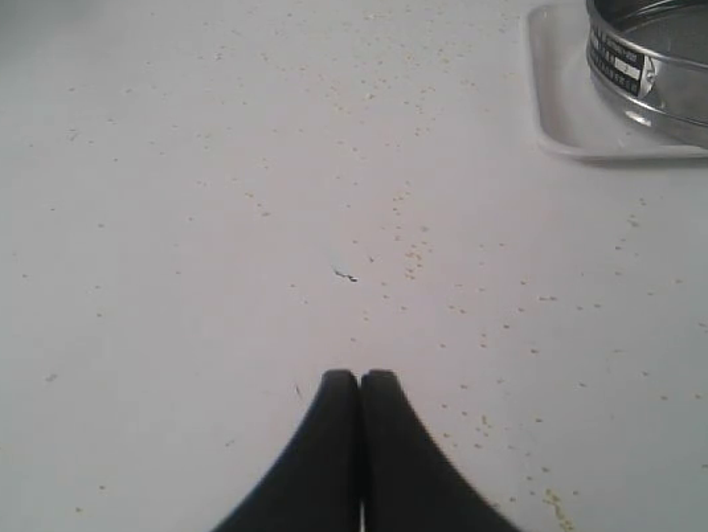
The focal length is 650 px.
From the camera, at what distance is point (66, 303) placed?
33.9 centimetres

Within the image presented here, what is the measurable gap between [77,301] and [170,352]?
69 millimetres

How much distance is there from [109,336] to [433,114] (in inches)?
9.59

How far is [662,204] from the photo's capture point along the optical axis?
0.344m

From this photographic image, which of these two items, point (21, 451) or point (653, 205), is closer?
point (21, 451)

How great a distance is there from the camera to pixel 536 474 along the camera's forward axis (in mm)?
246

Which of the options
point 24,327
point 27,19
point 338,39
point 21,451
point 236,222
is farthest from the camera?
point 27,19

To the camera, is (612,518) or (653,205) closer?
(612,518)

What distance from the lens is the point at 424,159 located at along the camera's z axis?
39.4cm

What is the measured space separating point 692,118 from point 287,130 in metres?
0.241

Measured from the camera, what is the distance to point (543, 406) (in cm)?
26.6

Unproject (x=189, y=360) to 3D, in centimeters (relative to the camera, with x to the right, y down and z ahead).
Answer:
(-7.6, 4.4, 30.3)

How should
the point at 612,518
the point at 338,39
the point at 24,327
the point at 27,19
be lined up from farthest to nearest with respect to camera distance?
the point at 27,19 → the point at 338,39 → the point at 24,327 → the point at 612,518

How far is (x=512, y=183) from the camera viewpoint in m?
0.369

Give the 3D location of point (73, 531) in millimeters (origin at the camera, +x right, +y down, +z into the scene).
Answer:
(-106, 100, 250)

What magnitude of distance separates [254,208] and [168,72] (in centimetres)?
20.7

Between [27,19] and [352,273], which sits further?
[27,19]

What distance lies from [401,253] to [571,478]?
13.8 centimetres

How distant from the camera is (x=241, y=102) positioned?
47.0 centimetres

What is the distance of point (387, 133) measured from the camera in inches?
16.50

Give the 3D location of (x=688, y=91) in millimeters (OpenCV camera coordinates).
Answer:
(173, -90, 339)

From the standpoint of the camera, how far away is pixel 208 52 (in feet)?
1.755
